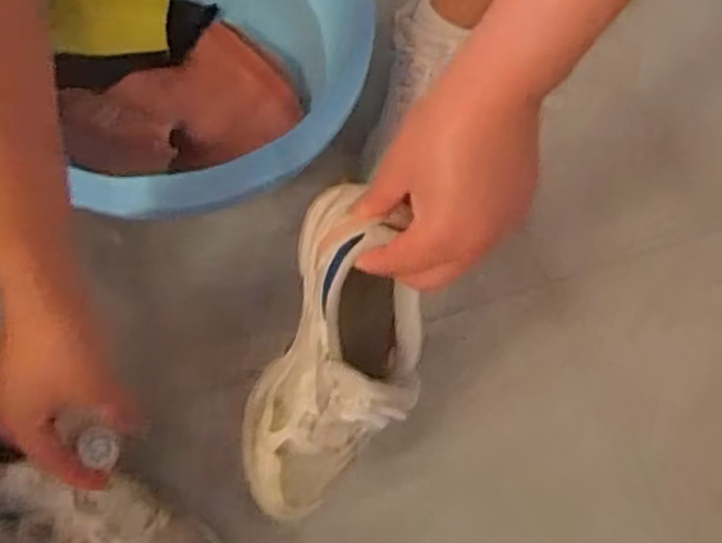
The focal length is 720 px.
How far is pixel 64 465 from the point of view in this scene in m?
0.475

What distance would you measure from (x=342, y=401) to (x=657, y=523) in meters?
0.375

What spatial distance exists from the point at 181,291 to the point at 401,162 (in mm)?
292

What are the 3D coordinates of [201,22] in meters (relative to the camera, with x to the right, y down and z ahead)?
(-0.150, -0.234, 0.680)

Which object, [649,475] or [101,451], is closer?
[101,451]

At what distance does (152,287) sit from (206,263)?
5.2 cm

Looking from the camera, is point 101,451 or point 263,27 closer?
point 101,451

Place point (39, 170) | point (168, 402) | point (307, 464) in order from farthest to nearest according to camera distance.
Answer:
point (168, 402) → point (307, 464) → point (39, 170)

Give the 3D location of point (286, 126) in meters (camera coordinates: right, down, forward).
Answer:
(-0.066, -0.128, 0.637)

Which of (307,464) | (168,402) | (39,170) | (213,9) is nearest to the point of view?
(39,170)

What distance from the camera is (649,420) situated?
671 millimetres

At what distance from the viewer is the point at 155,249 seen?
62.9cm

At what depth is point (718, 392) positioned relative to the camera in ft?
2.228

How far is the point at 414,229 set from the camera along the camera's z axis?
401 millimetres

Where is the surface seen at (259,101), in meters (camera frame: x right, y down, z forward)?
(-0.090, -0.150, 0.641)

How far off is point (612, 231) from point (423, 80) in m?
0.261

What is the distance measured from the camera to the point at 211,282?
2.111 ft

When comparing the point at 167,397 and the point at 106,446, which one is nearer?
the point at 106,446

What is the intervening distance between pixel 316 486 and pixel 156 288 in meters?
0.229

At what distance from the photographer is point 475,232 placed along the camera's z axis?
39.7cm

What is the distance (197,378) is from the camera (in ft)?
2.029

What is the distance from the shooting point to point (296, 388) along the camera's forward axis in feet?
1.581

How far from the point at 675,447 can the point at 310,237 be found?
1.341 ft
